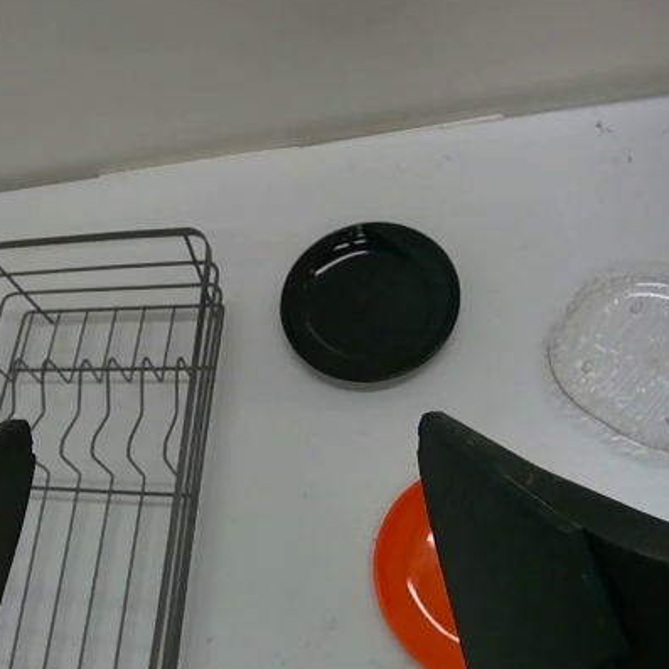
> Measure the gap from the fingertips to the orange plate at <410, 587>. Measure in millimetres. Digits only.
372
